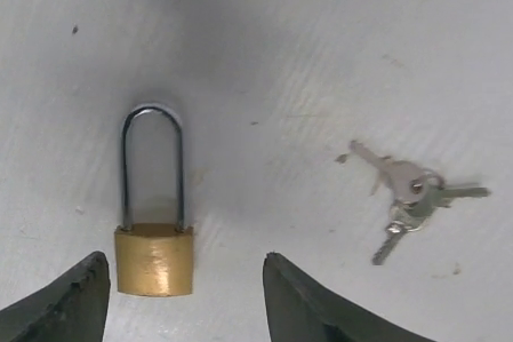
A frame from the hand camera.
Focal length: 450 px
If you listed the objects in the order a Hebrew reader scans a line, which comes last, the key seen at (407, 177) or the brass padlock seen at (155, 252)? the brass padlock
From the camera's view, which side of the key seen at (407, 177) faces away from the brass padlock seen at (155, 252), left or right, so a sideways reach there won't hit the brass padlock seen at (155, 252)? right
